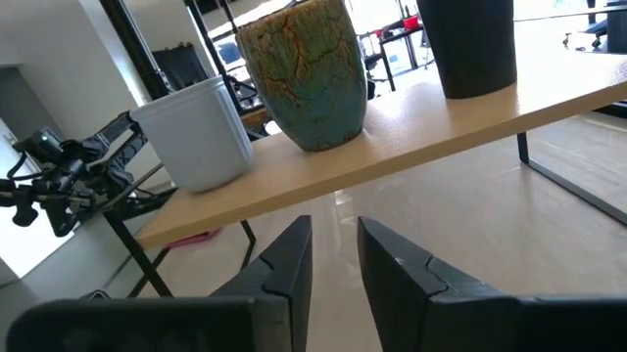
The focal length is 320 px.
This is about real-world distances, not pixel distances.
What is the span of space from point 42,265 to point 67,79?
2.022m

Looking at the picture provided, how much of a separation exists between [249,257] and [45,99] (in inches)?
172.69

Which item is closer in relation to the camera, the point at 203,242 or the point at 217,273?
the point at 217,273

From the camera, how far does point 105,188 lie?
2.603 feet

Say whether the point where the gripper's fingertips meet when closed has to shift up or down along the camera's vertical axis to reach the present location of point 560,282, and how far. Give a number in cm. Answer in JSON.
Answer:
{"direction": "down", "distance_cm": 6.7}

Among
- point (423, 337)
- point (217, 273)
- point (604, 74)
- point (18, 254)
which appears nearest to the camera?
point (423, 337)

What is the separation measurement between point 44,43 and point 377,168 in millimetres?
4505

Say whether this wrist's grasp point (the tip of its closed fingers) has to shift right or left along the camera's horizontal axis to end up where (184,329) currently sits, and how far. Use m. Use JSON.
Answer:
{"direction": "left", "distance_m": 0.024}

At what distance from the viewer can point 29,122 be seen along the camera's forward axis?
3.448 metres

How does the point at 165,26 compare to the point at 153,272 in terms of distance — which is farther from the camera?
the point at 165,26

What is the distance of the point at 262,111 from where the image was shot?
1760 millimetres

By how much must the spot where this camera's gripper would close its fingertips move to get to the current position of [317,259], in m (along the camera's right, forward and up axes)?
(-0.003, 0.283, -0.086)

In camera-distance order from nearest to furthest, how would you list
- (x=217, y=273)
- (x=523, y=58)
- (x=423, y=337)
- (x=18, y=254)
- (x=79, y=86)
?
(x=423, y=337), (x=523, y=58), (x=217, y=273), (x=18, y=254), (x=79, y=86)

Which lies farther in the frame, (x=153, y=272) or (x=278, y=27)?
(x=153, y=272)

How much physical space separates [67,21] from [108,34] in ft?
1.343

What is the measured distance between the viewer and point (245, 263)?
0.438 meters

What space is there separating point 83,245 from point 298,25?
4.135m

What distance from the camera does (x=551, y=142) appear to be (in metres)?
0.441

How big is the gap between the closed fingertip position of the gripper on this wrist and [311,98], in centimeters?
16.5

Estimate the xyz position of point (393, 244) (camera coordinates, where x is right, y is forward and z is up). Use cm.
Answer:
(2.1, 8.2, -1.8)

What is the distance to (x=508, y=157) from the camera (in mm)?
445

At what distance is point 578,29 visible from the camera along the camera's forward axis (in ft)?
11.246

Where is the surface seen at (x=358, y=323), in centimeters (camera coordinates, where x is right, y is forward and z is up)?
(4.2, 28.7, -13.5)

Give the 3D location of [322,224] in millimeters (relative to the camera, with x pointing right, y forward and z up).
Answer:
(16, 463, -73)

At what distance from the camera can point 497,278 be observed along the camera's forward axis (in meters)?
0.276

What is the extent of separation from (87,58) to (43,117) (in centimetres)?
88.8

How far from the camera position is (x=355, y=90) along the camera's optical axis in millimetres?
263
